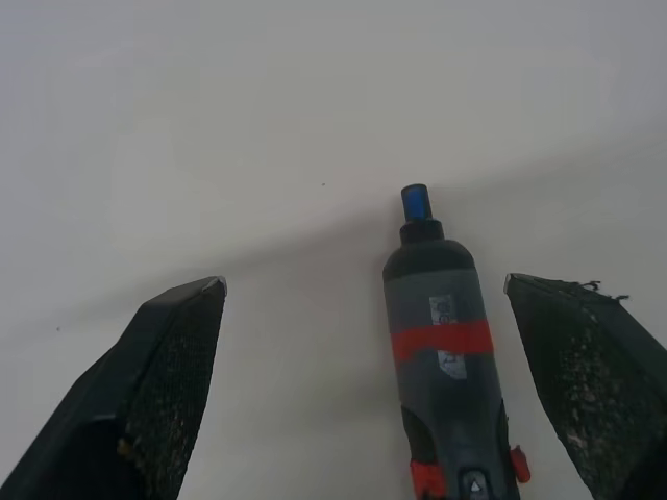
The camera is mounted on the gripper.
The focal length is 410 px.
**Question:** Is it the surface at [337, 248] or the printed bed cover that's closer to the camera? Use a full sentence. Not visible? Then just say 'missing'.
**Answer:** missing

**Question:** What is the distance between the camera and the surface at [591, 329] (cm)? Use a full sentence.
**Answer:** The distance between the lens and the surface at [591, 329] is 7.0 centimetres.

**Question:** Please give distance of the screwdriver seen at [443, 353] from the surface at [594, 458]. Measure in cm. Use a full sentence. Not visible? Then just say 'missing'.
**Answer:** Going straight from the screwdriver seen at [443, 353] to the surface at [594, 458] covers 6.3 centimetres.

